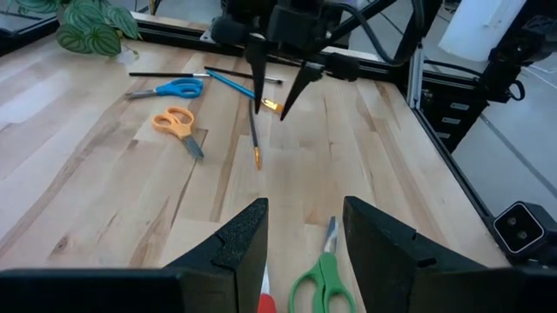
How far is it, along the gripper's heading, from the fingertips to the blue scissors located at [184, 87], in inches? No need to be exact. Don't use digits. fifteen inches
From fingertips to the green scissors located at [322, 274], what's the distance, in inches? No need to be exact. Don't use digits. seven inches
In which lateral direction, left or right, does the blue scissors located at [184, 87] sit relative to the gripper? left
